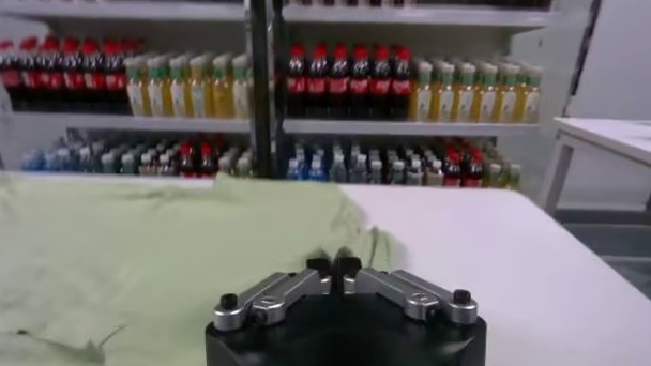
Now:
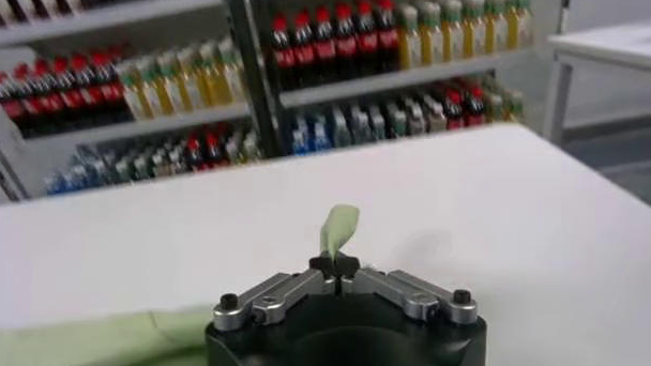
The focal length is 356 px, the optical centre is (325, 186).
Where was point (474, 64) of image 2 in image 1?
[478, 129]
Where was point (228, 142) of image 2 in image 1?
[222, 156]
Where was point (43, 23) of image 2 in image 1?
[64, 2]
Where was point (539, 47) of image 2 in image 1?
[543, 125]
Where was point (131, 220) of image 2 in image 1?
[93, 215]
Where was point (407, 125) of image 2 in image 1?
[404, 174]
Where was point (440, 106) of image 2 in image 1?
[439, 162]
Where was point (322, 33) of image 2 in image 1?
[337, 69]
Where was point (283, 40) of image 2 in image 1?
[297, 67]
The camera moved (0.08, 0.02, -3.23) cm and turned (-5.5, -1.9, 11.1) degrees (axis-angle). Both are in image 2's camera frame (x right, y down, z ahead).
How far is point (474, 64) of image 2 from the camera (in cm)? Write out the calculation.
Match in image 1: (478, 129)
Lens distortion: small
With the camera's turn undone = (478, 129) rotated by (5.5, 1.9, -11.1) degrees = (478, 61)
Shift in x = 478 − 474 = 4 px, too small to triangulate
Depth by eye ≈ 117.8 cm
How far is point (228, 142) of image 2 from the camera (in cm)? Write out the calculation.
Match in image 1: (222, 156)
Lens distortion: small
With the camera's turn undone = (222, 156) rotated by (5.5, 1.9, -11.1) degrees = (227, 141)
Shift in x = 227 − 228 = -1 px, too small to triangulate
Depth by eye ≈ 135.5 cm
